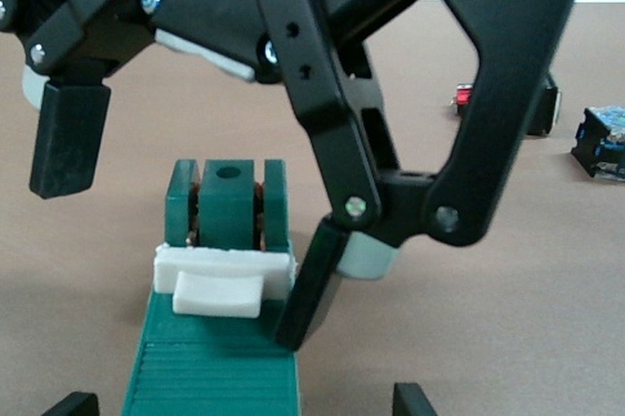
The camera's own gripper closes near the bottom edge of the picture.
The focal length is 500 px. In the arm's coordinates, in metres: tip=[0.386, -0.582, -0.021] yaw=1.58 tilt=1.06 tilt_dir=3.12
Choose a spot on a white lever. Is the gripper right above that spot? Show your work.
White lever: at (223, 282)
Where the gripper would land: (243, 411)
Gap right in the image ≈ -0.005 m
Gap up in the image ≈ 0.002 m
Image right, in the arm's axes = (cos(yaw), sin(yaw)) = (cos(1.58), sin(1.58)) = (-0.009, 1.000)
Image up, in the arm's axes = (-sin(yaw), cos(yaw)) = (-1.000, -0.009)
Move = gap right × image right + gap up × image up = -0.005 × (-0.009, 1.000) + 0.002 × (-1.000, -0.009) = (-0.002, -0.005) m
Target = tip + move = (0.386, -0.582) + (-0.002, -0.005) = (0.384, -0.587) m
Length of the move = √((-0.002)² + (-0.005)²) = 0.005 m
Lined up (within 0.02 m)? 0.005 < 0.02, so yes
